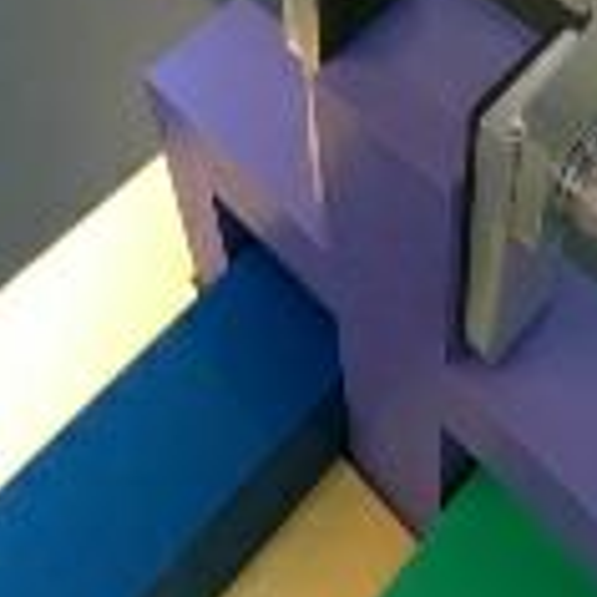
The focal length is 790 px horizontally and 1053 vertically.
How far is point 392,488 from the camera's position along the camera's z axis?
19.5cm

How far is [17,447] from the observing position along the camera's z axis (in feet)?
0.694

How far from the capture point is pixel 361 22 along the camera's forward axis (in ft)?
0.454

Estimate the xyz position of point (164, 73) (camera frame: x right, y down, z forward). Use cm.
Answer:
(-3.1, -3.9, 19.5)

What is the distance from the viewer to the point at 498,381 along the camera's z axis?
0.140 metres

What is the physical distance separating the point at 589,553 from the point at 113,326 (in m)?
0.142

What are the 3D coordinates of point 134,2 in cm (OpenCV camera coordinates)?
(-7.3, -10.0, 38.0)

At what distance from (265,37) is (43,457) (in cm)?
8.9

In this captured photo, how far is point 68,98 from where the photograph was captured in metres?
0.353

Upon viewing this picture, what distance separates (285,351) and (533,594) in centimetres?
7.0

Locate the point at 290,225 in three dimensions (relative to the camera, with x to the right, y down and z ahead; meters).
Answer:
(-0.001, -0.011, 0.169)

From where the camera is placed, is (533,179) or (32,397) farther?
(32,397)

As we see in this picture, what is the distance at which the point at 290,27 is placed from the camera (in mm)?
138

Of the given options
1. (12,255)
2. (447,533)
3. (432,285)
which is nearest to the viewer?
(432,285)

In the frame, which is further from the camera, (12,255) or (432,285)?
(12,255)

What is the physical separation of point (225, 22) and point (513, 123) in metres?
0.106

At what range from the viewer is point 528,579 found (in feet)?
0.512

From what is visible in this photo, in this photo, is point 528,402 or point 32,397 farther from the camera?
point 32,397

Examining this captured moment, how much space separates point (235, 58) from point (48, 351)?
82mm

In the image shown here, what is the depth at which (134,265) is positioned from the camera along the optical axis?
0.237 meters

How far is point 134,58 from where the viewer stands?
0.362 m

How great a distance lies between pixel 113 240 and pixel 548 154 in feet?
0.529

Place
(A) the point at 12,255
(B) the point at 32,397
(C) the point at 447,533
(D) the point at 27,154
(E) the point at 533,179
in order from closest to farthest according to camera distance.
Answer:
(E) the point at 533,179 → (C) the point at 447,533 → (B) the point at 32,397 → (A) the point at 12,255 → (D) the point at 27,154
